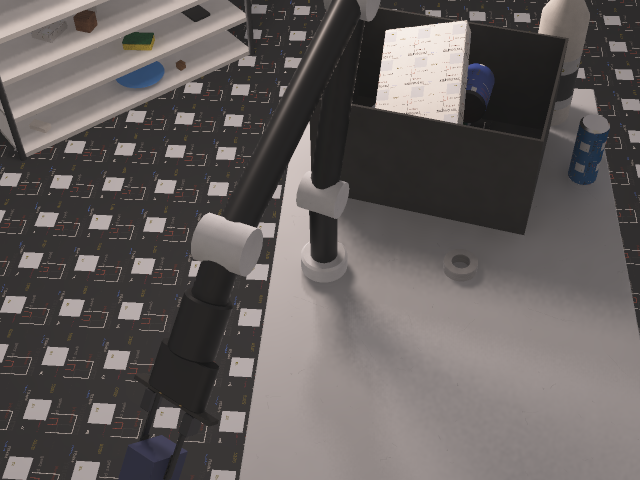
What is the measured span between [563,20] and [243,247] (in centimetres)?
91.1

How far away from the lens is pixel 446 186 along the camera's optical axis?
1664mm

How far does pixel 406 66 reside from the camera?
170.6cm

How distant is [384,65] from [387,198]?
9.56 inches

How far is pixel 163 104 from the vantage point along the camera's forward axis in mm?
3181

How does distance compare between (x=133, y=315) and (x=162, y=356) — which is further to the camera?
(x=133, y=315)

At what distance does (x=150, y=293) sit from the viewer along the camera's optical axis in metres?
2.612

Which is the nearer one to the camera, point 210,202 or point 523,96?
point 523,96

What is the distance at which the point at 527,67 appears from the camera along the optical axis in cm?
178.9

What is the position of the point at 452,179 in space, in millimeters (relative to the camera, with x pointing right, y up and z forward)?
(231, 106, 1648)

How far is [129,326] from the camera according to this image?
2534 millimetres

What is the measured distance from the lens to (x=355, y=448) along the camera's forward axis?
139.8 cm

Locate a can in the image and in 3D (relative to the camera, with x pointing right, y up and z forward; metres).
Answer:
[477,92], at (0.280, 0.262, 1.677)

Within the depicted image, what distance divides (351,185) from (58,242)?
4.294ft

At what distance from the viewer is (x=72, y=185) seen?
9.566ft

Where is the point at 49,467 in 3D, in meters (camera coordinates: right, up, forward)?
(-0.643, -0.541, 2.247)

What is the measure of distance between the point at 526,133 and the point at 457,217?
287 mm

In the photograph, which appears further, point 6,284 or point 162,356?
point 6,284
